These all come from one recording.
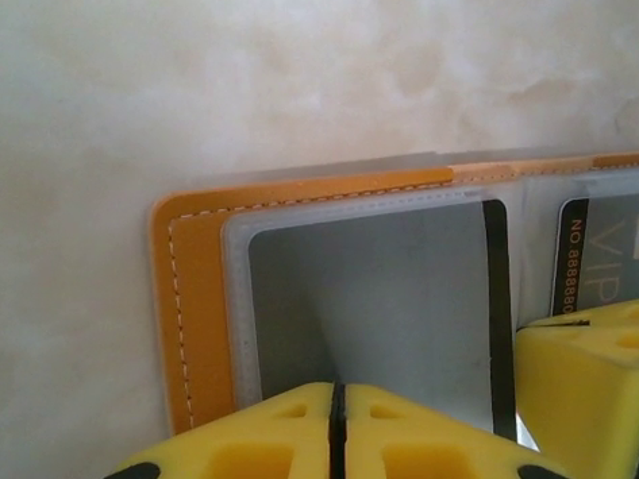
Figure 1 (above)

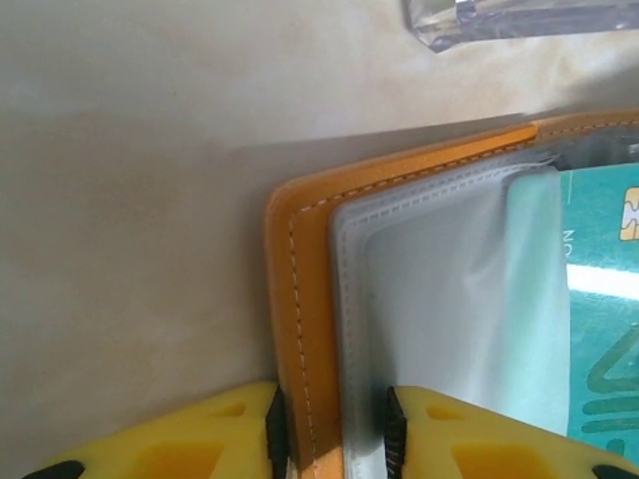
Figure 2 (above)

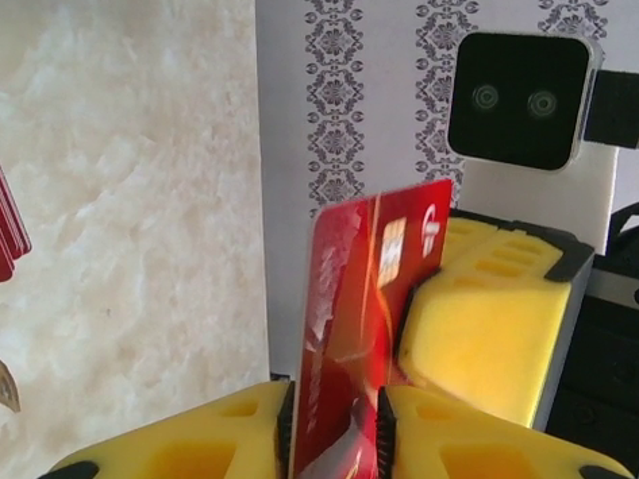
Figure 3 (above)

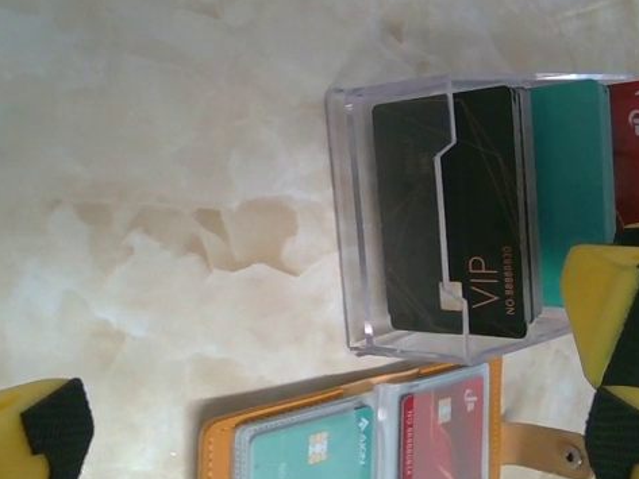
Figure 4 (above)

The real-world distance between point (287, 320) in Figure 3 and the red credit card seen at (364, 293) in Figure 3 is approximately 63.5 cm.
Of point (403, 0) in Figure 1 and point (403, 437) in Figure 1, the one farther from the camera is point (403, 0) in Figure 1.
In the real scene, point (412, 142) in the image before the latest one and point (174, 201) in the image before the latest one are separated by 31.5 cm, point to point.
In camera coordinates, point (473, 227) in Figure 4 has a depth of 19.2 cm.
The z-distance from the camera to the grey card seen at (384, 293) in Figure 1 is 9.9 cm.
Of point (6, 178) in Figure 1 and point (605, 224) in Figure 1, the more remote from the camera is point (605, 224) in Figure 1.
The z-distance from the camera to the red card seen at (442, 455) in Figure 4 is 23.6 cm.
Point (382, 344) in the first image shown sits 10.1 cm from the camera.
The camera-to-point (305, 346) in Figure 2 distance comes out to 8.5 cm.
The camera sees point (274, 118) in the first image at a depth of 9.1 cm.
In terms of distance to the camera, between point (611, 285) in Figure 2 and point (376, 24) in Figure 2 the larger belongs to point (611, 285) in Figure 2.
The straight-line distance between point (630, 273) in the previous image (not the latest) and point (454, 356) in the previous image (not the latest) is 9.0 cm.
